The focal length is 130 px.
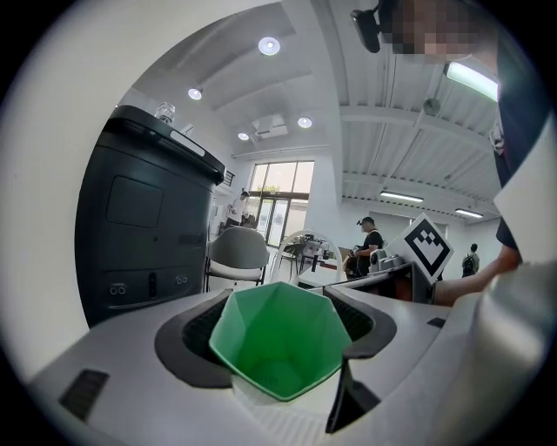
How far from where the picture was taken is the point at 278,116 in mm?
4038

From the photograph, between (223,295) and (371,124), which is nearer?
(223,295)

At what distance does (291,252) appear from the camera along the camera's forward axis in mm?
2613

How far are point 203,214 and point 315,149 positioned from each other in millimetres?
5492

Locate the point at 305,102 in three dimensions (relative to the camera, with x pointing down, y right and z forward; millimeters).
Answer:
(-3856, 874, 3256)

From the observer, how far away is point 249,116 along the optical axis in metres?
4.367

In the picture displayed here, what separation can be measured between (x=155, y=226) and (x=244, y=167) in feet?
23.329

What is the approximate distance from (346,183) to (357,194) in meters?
0.930

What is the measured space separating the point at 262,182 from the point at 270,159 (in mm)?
1197

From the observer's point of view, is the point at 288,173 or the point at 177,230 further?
the point at 288,173

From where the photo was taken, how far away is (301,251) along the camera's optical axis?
2770 mm

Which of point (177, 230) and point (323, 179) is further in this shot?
point (323, 179)

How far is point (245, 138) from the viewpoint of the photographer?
5.222 meters

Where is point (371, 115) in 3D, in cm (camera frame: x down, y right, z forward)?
(-134.3, 116.0, 114.5)

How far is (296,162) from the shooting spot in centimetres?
564.3

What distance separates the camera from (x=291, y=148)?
5011 mm

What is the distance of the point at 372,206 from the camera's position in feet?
13.549
